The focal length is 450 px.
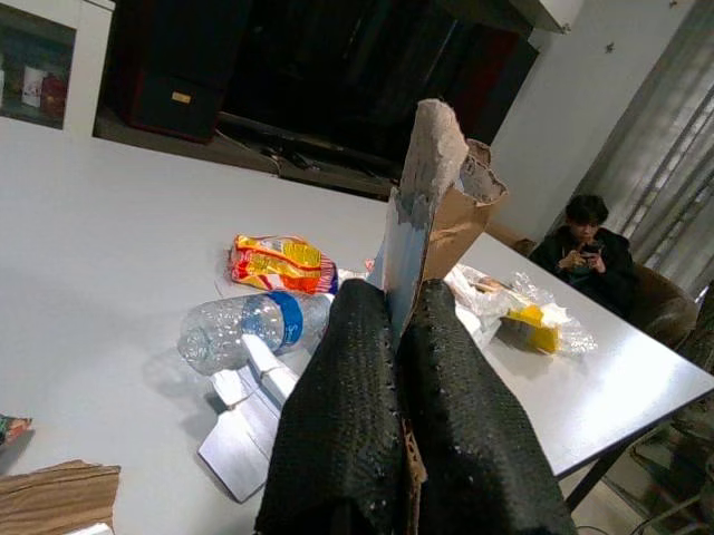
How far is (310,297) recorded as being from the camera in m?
0.43

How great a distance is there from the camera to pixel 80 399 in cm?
27.5

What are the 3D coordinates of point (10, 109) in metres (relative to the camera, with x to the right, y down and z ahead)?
(-0.778, -0.341, 0.999)

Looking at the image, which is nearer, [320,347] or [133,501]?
[320,347]

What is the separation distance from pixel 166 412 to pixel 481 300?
1.353 feet

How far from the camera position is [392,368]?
65 mm

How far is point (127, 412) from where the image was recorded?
0.28 metres

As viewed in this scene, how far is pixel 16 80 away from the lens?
98.6 cm

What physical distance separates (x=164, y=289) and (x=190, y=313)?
0.10m

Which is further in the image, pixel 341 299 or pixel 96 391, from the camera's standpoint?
pixel 96 391

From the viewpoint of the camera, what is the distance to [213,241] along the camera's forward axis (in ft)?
1.77

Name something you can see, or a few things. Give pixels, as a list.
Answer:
- person (586, 239)

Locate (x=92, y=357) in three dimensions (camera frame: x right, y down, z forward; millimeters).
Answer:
(-185, 66, 310)

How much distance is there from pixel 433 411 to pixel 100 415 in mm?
277

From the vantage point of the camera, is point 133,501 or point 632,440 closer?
point 133,501

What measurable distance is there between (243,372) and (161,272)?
175 millimetres

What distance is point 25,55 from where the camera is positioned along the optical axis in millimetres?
980

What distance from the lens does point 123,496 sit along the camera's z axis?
233 millimetres
